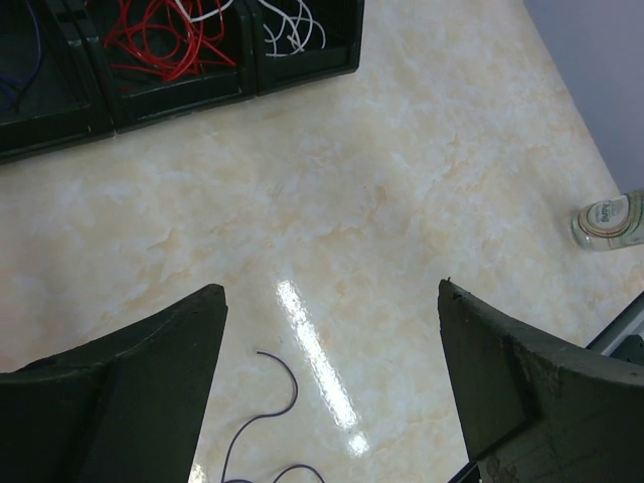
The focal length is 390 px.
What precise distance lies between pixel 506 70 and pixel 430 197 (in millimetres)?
272

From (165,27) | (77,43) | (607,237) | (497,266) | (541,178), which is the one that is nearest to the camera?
(77,43)

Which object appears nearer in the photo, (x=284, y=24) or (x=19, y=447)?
(x=19, y=447)

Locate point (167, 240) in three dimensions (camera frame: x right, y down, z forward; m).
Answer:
(-0.128, -0.001, 0.314)

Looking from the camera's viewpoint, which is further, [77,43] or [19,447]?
[77,43]

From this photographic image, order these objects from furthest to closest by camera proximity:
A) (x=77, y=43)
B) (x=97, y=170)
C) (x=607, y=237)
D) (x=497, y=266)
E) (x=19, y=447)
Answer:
(x=607, y=237) > (x=497, y=266) > (x=97, y=170) > (x=77, y=43) > (x=19, y=447)

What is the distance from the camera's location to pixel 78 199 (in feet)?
0.967

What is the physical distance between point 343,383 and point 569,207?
418mm

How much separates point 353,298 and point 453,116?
277 millimetres

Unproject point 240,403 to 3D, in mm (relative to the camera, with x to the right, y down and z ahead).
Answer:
(-68, 127, 309)

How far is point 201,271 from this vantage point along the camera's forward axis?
1.050ft

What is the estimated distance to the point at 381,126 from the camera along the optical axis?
438mm

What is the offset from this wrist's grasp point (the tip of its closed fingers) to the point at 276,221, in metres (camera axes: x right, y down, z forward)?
(-0.047, -0.038, 0.208)

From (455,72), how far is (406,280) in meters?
0.297

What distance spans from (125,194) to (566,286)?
20.36 inches

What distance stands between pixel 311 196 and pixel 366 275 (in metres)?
0.093

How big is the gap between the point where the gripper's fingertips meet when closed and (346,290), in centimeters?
22.4

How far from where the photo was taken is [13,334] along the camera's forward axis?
0.851 feet

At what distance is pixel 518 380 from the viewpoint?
8.3cm

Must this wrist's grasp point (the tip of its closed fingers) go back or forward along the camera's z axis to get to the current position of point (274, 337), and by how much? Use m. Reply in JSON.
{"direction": "forward", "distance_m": 0.183}

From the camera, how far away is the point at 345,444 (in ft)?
1.101

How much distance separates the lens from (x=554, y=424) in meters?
0.069

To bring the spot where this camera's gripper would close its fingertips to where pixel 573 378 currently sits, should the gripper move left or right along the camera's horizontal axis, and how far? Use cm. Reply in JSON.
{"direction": "right", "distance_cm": 4.0}

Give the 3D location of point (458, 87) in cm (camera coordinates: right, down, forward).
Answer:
(17.1, -20.2, 50.9)

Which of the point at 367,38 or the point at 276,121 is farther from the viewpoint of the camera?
the point at 367,38

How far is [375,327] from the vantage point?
375 mm

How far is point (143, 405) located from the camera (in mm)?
85
